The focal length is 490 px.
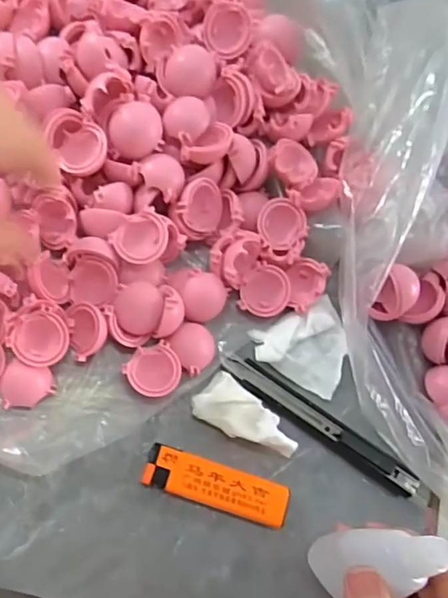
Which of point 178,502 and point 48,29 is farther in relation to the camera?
point 48,29

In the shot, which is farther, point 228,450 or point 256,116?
point 256,116

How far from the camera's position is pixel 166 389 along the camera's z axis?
10.51 inches

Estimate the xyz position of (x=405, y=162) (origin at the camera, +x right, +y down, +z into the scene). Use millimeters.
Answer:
(93, -68, 295)

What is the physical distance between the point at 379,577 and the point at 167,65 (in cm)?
29.4

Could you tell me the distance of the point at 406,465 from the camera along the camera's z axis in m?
0.290

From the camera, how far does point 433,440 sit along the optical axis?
296 mm

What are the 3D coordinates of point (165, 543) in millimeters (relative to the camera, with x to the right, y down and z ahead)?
(-32, 133, 250)

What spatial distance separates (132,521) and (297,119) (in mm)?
252

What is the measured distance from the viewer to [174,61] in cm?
31.1

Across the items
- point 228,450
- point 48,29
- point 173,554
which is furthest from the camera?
point 48,29

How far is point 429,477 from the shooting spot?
11.57 inches

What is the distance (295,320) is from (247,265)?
1.73 inches

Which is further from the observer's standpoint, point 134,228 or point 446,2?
point 446,2

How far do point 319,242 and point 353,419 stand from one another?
11.0cm

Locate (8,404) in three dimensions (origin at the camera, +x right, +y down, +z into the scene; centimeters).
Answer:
(-11.6, 5.7, 24.7)

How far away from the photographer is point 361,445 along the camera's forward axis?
29.2 cm

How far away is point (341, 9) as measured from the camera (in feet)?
1.096

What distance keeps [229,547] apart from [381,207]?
20.4cm

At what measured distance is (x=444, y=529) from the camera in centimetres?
29.6

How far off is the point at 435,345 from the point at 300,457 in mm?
107

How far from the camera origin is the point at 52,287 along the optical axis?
0.276 meters

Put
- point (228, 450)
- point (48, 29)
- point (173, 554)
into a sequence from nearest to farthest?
1. point (173, 554)
2. point (228, 450)
3. point (48, 29)
